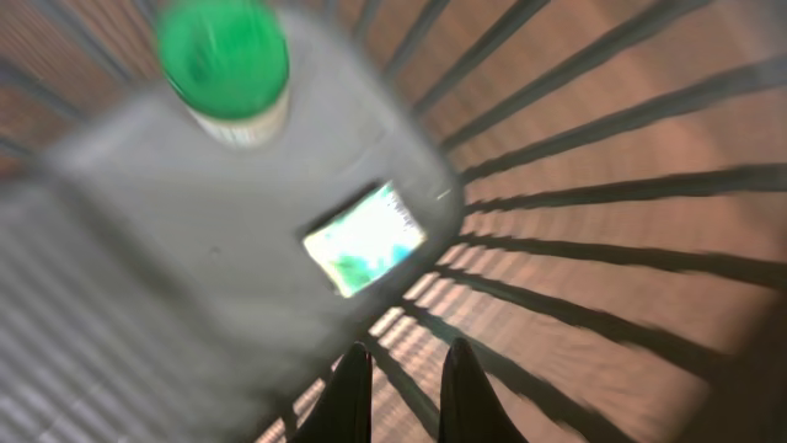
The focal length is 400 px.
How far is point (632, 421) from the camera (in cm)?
11.3
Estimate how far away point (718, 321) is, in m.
0.119
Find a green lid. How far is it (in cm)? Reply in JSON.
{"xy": [223, 47], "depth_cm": 21.4}
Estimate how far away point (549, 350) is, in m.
0.157
